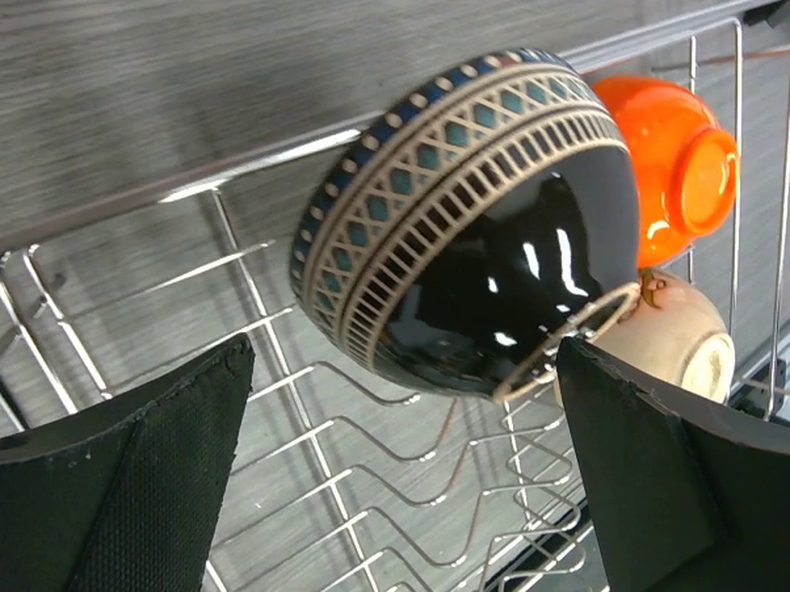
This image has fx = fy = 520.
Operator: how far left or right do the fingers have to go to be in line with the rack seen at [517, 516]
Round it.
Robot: Right: 7 centimetres
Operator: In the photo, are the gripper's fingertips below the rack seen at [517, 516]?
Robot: No
